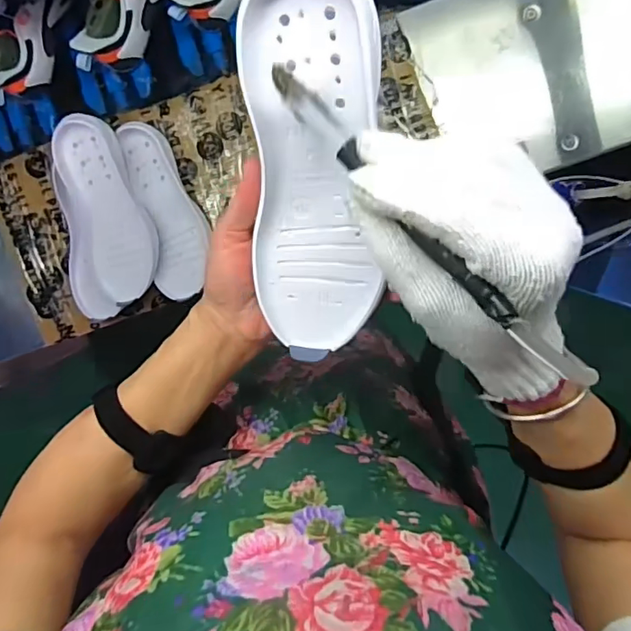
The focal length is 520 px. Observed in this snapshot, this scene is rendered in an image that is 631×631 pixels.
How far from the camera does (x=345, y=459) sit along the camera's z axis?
31.2 cm

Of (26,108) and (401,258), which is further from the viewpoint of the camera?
(26,108)

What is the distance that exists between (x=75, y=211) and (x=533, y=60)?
3.106ft

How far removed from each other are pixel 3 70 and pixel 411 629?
2.274 feet

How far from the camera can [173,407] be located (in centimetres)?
37.0

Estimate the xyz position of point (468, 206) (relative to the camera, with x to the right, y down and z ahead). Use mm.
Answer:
(65, -47, 221)

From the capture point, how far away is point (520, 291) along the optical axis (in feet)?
0.732

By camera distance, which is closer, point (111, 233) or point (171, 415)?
point (171, 415)

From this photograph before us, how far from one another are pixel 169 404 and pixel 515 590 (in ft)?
0.790

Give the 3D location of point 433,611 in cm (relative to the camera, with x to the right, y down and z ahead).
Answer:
(4.7, 11.8, 21.2)

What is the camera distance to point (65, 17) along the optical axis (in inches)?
24.55

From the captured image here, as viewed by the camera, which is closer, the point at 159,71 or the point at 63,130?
the point at 63,130

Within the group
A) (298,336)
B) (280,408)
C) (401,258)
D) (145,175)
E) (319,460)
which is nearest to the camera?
(401,258)

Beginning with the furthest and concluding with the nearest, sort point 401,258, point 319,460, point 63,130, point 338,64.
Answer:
point 63,130 > point 319,460 > point 338,64 > point 401,258

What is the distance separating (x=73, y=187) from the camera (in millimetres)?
593

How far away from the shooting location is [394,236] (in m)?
0.242

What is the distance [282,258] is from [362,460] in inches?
5.30

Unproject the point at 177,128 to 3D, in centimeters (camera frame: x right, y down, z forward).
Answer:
(-17.0, -23.1, 62.1)

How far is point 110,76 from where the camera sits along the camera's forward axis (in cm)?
64.2

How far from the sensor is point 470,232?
0.215 m

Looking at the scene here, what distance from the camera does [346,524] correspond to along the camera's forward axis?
0.252 metres

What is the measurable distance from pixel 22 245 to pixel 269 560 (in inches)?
23.13

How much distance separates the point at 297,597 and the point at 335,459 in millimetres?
101
